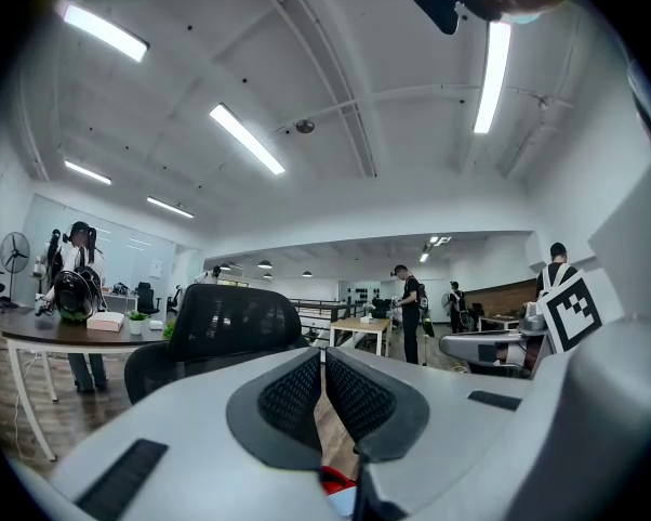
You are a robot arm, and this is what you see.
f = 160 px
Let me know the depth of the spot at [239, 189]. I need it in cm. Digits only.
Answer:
260
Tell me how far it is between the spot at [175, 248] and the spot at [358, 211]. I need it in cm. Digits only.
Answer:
350
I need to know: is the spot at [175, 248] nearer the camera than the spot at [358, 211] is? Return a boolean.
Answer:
False
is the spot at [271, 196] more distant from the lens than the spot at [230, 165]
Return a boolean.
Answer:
True
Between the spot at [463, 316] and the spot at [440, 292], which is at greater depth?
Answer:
spot at [440, 292]
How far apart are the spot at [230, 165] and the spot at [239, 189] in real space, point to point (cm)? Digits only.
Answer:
59
